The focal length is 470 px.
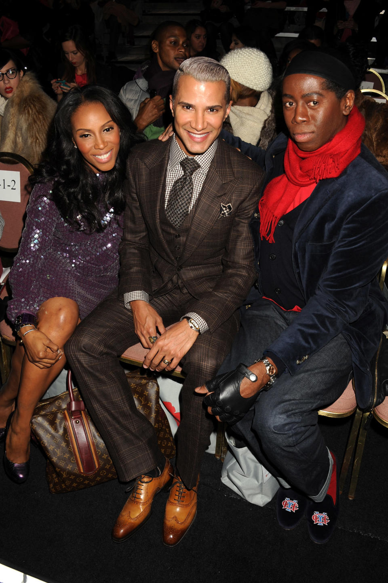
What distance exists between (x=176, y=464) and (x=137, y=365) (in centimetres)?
49

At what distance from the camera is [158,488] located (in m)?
2.19

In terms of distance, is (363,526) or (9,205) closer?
(363,526)

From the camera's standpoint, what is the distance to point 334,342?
2.03 m

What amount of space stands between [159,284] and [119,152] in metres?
0.67

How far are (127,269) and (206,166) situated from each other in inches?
24.1

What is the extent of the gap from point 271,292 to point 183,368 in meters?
0.56

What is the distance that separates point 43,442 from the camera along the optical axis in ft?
6.98

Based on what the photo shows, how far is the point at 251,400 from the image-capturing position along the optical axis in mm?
1856

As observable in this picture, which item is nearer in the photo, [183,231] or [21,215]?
[183,231]

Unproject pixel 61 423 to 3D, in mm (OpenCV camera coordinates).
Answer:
(-614, 612, 2168)

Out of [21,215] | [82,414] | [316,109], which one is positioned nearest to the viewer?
[316,109]

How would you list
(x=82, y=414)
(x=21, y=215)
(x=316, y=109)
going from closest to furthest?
(x=316, y=109)
(x=82, y=414)
(x=21, y=215)

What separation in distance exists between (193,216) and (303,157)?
0.53 meters

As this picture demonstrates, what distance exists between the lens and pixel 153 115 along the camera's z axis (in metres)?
3.52

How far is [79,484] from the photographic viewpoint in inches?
87.5

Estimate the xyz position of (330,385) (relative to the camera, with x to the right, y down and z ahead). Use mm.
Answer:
(575, 398, 1976)

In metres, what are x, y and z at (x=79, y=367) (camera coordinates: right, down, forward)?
(-0.50, 0.33, 2.04)

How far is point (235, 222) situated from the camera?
2.17 m

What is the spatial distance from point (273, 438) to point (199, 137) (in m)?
1.28

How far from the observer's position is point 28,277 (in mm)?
2254

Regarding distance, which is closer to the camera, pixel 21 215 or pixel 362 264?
pixel 362 264

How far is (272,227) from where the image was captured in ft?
6.77
